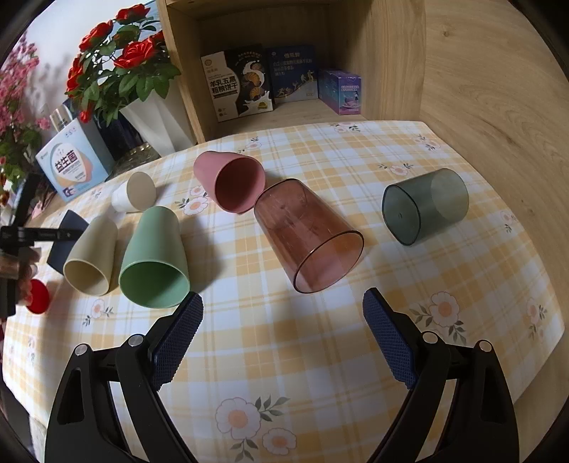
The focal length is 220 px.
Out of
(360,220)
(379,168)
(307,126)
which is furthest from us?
(307,126)

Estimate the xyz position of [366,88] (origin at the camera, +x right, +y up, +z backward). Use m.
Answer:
(0.214, 0.370, -0.429)

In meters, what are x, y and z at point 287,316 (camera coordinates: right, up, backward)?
(0.006, -0.070, -0.184)

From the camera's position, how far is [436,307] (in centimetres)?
16.4

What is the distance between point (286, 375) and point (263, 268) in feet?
0.353

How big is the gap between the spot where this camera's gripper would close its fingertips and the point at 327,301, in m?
0.075

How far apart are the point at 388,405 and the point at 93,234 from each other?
1.224ft

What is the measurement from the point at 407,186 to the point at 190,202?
0.930ft

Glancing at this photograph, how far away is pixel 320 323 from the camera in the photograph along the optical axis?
0.578ft

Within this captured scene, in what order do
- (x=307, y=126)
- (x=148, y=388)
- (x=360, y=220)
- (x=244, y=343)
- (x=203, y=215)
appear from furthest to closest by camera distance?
(x=307, y=126) → (x=203, y=215) → (x=360, y=220) → (x=244, y=343) → (x=148, y=388)

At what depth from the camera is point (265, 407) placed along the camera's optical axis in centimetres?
13.4

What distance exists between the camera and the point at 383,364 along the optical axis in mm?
143

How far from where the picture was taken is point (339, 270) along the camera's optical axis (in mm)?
197

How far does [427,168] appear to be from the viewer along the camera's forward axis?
299 millimetres

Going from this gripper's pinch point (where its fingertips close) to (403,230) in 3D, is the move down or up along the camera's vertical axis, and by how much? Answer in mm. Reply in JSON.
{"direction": "up", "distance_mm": 43}

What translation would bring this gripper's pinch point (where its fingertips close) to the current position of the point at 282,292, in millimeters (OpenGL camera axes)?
(0, -15, -71)

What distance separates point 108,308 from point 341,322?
0.887 ft

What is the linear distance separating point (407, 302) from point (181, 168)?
417mm

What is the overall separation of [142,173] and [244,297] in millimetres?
263

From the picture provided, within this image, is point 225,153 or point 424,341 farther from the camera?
point 225,153

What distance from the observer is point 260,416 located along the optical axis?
13.0cm

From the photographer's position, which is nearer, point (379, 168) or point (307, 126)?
point (379, 168)

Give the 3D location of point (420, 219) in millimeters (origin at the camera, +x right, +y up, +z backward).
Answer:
(127, 16, -171)

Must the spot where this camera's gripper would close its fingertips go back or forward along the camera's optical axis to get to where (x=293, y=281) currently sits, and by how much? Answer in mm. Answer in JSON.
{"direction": "forward", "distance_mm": 34}

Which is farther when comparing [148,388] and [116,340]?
[116,340]

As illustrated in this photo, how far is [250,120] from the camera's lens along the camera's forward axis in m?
0.547

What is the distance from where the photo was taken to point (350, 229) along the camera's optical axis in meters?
0.158
